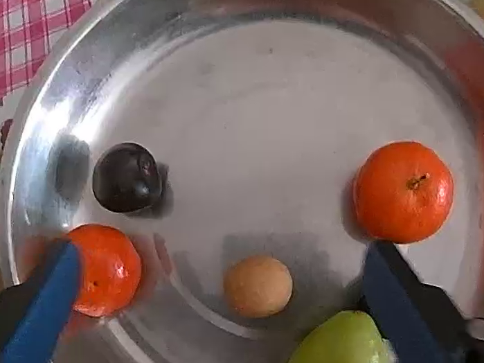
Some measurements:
1. in the photo, does the small tan fruit at x=258, y=286 have to go down or up to get to the plum?
up
2. Pretend the robot grabs the plum and brings it to the small tan fruit at x=258, y=286. Does the gripper carry it left or right in the frame?
right
3. is the small tan fruit at x=258, y=286 too wide for a gripper opening of 49 mm?
no
